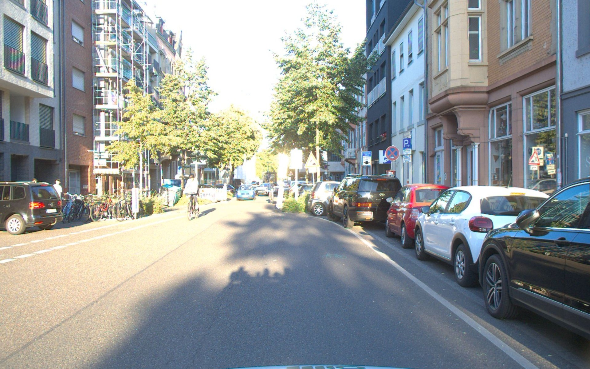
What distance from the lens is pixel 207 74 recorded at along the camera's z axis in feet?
124

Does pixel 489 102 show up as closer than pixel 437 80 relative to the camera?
Yes

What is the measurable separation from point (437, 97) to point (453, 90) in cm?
139

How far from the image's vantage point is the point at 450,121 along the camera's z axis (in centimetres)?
1916

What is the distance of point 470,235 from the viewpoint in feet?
24.3

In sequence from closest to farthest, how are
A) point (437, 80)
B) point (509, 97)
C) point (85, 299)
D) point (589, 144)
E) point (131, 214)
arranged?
1. point (85, 299)
2. point (589, 144)
3. point (509, 97)
4. point (437, 80)
5. point (131, 214)

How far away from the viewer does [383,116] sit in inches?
1397

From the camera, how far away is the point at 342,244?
12.3 metres

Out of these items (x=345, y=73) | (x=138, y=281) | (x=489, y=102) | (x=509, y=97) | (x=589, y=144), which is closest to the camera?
(x=138, y=281)

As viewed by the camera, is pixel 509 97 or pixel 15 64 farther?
pixel 15 64

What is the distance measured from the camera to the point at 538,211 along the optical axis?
5057mm

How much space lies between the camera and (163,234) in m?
15.2

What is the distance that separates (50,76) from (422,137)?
762 inches

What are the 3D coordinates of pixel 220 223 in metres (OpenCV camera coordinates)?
(-2.98, 1.48, 18.57)

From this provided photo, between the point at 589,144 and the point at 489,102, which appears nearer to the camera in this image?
the point at 589,144

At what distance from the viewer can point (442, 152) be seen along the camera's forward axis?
23.2m

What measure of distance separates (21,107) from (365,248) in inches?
845

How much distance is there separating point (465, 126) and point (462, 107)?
0.66m

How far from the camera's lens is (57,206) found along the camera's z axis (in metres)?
17.0

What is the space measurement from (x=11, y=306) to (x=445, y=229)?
6.63 metres

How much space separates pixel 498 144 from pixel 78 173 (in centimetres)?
2642

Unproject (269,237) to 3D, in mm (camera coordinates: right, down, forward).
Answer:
(-860, 1486, 13836)

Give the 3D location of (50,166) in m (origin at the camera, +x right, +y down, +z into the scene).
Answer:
(-14.43, -0.82, 28.72)
